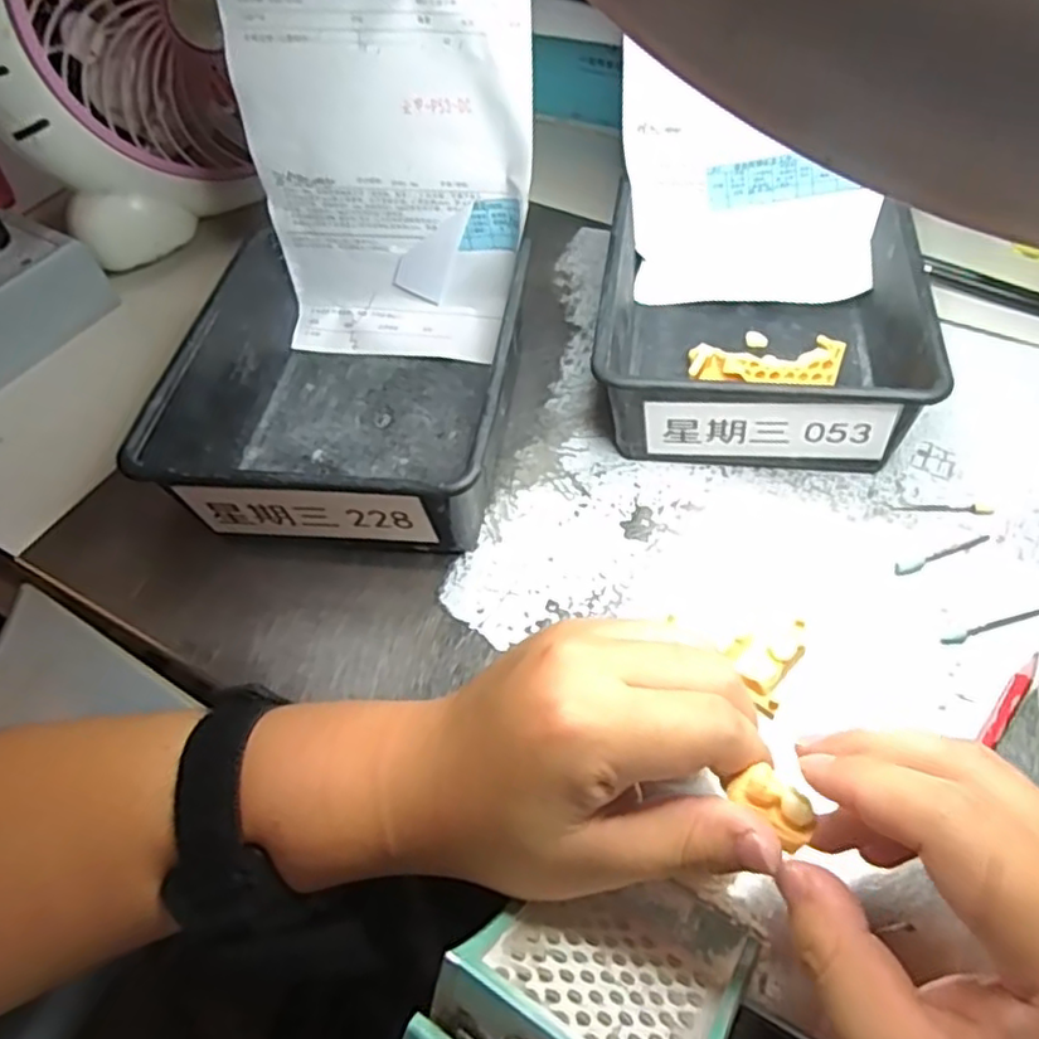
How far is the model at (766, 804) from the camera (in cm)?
22.8
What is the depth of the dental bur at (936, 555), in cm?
35.5
